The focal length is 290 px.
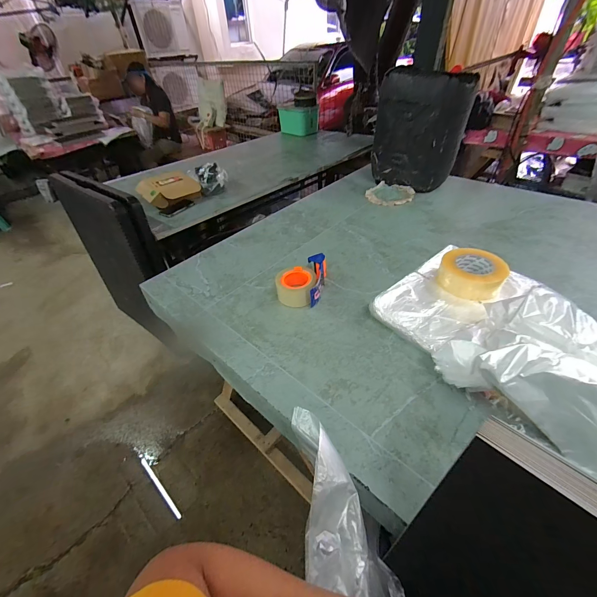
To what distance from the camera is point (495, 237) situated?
865mm

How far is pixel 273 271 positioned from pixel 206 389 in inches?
40.37

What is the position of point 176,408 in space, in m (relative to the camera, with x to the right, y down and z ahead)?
(-0.632, 0.566, 1.475)

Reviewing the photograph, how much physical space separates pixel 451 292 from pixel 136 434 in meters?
1.496

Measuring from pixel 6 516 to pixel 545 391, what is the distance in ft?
6.291

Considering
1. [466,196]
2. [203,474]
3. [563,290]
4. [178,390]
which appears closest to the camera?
[563,290]

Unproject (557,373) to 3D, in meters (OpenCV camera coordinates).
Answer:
(0.356, 0.103, 0.392)

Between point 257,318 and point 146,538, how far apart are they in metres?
1.144

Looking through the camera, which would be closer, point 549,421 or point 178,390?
point 549,421

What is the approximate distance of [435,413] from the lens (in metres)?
0.484

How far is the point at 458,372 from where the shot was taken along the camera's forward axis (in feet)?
1.579

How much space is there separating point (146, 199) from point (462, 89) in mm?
1403

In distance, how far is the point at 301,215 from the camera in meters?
1.059

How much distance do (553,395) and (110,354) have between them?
6.549 ft

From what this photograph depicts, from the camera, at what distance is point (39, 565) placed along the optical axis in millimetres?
1089

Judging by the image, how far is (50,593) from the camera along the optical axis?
1.037 m

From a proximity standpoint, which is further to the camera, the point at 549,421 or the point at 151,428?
the point at 151,428

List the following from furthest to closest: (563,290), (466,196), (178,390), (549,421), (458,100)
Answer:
(178,390), (466,196), (458,100), (563,290), (549,421)

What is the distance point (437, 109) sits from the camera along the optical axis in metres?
0.926

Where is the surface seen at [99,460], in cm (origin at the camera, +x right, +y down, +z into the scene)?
(-89.8, 72.9, 128.8)

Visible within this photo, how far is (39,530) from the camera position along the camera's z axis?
3.757 ft

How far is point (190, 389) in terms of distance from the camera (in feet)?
5.107

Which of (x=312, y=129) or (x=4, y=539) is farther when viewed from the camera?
(x=312, y=129)
